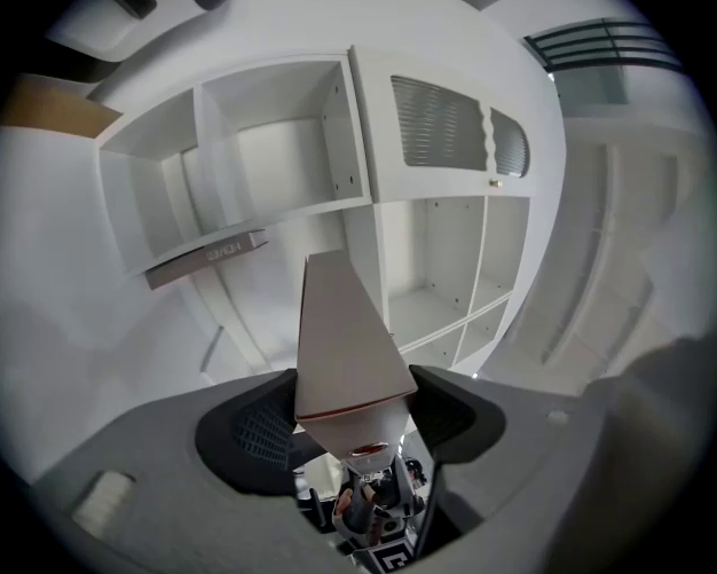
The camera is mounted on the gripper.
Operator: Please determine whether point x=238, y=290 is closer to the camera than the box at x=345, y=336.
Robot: No.
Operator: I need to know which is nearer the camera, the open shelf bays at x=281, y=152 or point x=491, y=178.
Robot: Point x=491, y=178.
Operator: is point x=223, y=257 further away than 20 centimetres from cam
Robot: Yes.
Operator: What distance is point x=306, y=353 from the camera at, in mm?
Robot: Approx. 97 millimetres.
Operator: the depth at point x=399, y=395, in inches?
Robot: Approx. 2.7 inches.
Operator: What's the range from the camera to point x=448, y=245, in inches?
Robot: Approx. 20.3 inches.
